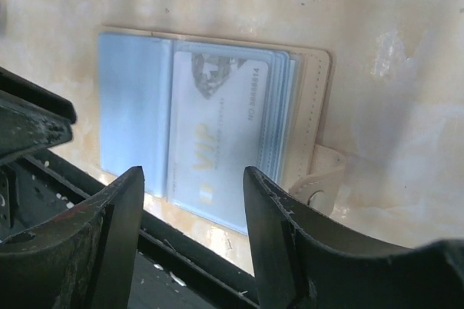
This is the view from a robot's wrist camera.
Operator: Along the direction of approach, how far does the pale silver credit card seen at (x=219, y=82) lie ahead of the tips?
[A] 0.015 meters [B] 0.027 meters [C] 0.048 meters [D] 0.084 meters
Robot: [C] 0.048 meters
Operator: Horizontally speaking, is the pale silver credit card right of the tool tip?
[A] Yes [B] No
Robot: [A] Yes
